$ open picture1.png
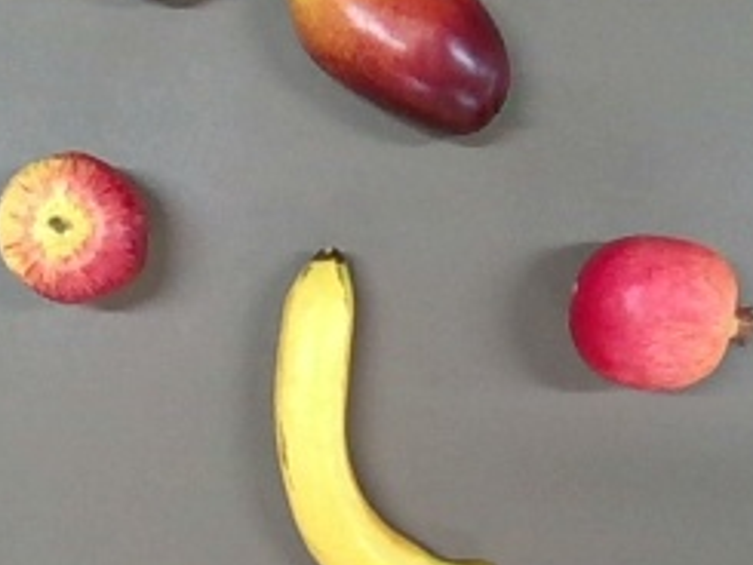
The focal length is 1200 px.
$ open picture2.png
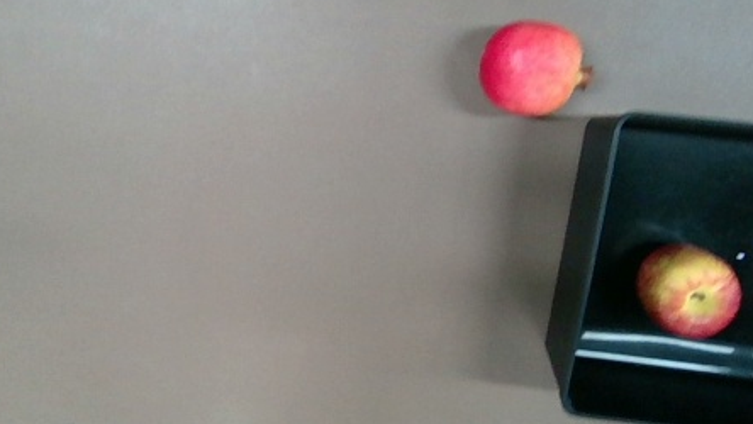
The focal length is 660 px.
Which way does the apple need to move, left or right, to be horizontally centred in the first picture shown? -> right
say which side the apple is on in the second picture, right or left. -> right
